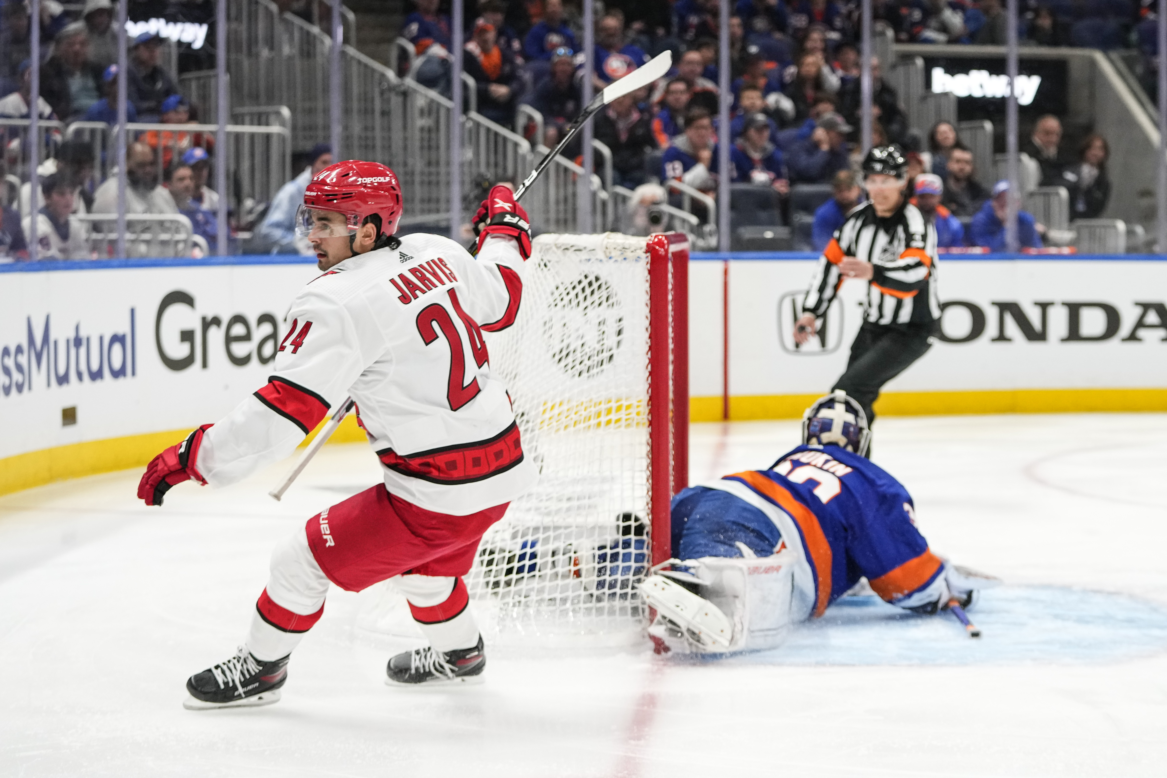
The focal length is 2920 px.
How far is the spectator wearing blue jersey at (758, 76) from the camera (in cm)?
1640.6
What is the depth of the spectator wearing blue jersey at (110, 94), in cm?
1249.2
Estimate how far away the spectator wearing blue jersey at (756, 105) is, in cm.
1614.1
